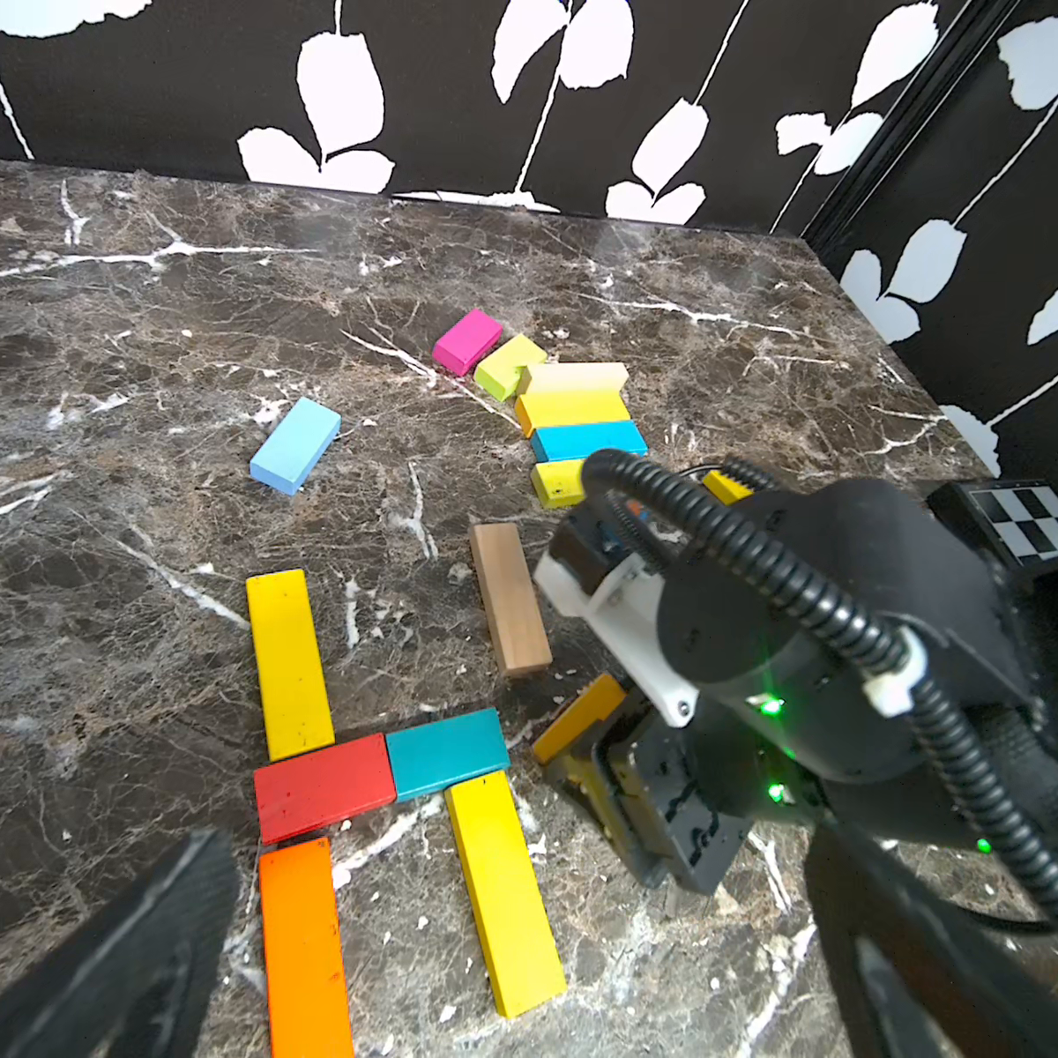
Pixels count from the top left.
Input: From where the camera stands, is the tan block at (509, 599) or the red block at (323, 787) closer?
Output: The red block is nearer the lens.
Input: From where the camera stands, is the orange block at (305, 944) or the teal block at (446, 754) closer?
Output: The orange block is nearer the lens.
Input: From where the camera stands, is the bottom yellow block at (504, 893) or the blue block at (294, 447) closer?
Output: The bottom yellow block is nearer the lens.
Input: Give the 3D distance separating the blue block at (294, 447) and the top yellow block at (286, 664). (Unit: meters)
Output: Somewhere around 0.130m.
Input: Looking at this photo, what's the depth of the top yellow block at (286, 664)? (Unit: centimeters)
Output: Maybe 29.8cm.
